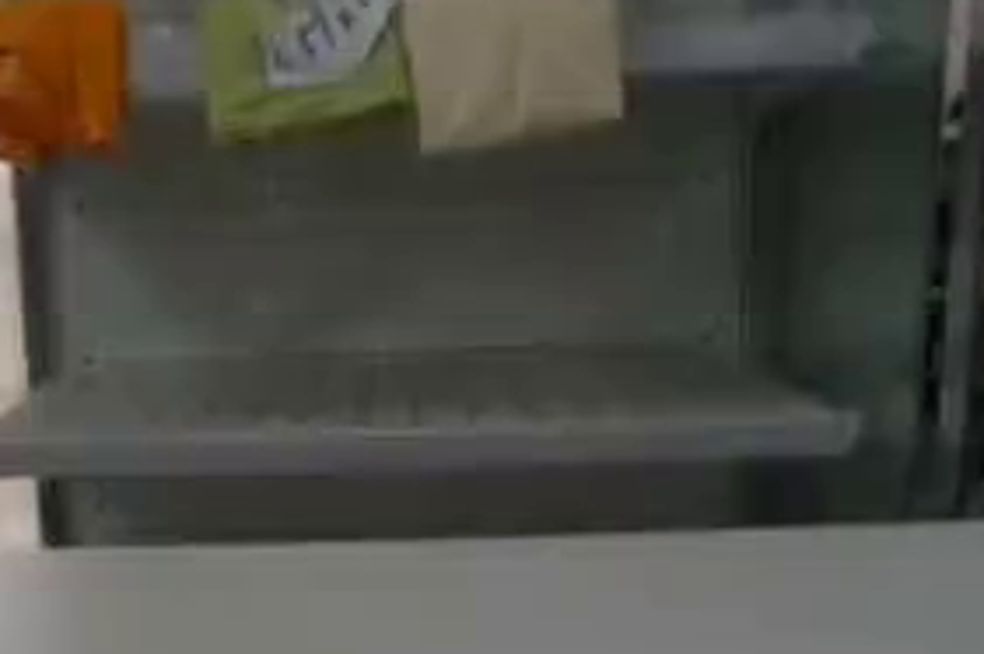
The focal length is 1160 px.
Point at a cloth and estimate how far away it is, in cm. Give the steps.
Pixel: (513, 29)
Edges: (412, 67), (617, 40)
Apparent size = sqrt((617 - 412)^2 + (67 - 40)^2) = 207 px
Physical size ≈ 18.8 cm
Distance from the camera = focal length * physical size / apparent size = 1160 * 18.8 / 207 = 105.4 cm
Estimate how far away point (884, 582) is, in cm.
53.8
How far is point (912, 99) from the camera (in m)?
1.007
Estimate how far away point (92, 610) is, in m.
0.552
